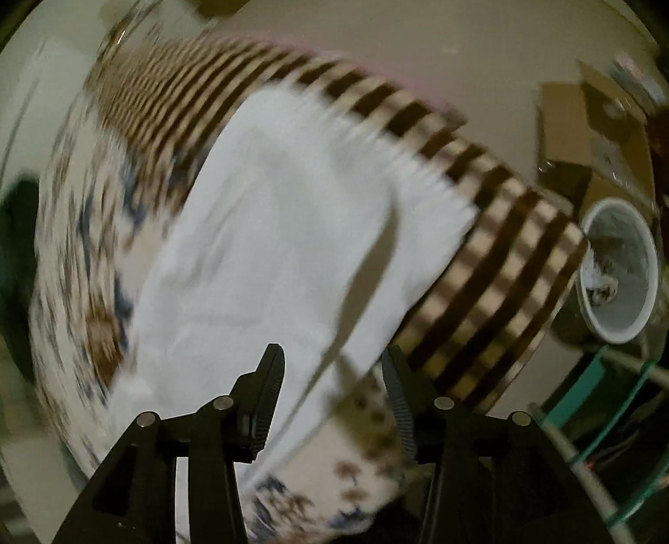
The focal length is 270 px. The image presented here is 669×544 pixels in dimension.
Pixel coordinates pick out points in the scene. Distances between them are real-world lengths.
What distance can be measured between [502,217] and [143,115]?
47.5 cm

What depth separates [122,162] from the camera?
0.291 metres

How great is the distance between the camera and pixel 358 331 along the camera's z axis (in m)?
0.210

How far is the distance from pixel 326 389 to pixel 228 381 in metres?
0.104

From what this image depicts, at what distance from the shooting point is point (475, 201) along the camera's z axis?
19.0cm

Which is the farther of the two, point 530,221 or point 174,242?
point 174,242

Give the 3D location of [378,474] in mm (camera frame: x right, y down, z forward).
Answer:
(45, 201, 211)

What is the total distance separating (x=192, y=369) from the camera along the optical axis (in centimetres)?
25.5

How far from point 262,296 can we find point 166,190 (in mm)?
175

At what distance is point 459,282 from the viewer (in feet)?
0.638

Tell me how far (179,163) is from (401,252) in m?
0.255

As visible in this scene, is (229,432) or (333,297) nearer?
(229,432)

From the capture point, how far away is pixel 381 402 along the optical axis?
212 millimetres

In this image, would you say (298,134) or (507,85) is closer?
(298,134)

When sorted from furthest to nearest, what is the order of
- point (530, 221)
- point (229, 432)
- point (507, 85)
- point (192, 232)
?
point (507, 85) → point (192, 232) → point (530, 221) → point (229, 432)

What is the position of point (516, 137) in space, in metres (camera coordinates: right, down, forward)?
(0.629, -0.476, 0.695)

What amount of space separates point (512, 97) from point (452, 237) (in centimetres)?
99.5

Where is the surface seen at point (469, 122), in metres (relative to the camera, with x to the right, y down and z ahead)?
(0.458, -0.516, 0.738)

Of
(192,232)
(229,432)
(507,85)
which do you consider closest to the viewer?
(229,432)

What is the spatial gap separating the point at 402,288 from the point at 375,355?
58 millimetres

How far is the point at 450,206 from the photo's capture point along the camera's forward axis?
193mm

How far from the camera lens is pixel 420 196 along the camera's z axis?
0.196 meters

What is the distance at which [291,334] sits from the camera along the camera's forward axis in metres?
0.225
